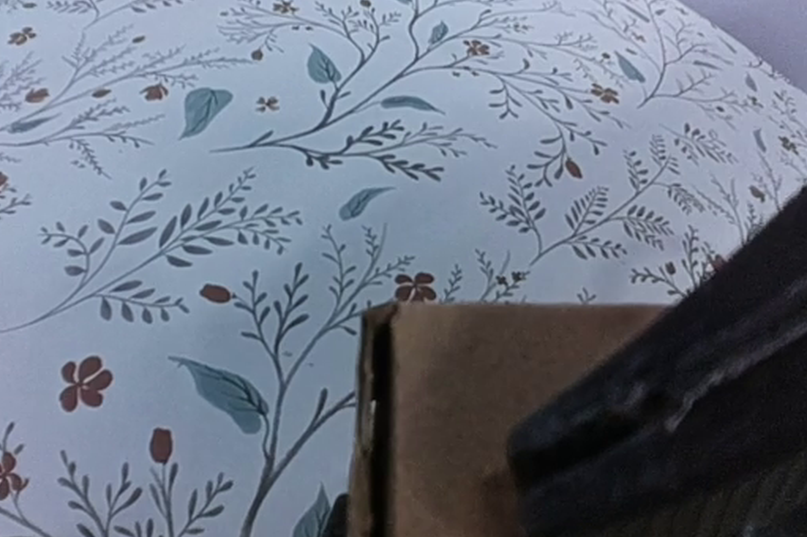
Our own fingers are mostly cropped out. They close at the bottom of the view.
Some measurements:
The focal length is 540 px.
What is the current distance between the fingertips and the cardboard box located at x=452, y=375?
5.5 centimetres
